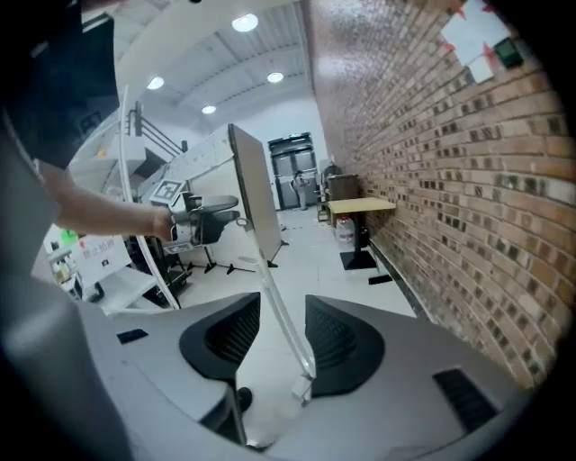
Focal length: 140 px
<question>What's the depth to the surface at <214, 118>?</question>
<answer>Its depth is about 528 cm.</answer>
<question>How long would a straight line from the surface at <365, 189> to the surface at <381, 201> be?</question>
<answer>About 60 cm apart.</answer>
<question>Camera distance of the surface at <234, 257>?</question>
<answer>The camera is 181 cm from the surface at <234, 257>.</answer>
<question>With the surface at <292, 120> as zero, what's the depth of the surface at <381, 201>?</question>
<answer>Roughly -368 cm.</answer>
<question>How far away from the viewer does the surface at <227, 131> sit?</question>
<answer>I'd say 121 cm.</answer>
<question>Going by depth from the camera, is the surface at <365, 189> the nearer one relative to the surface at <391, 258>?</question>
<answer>no</answer>
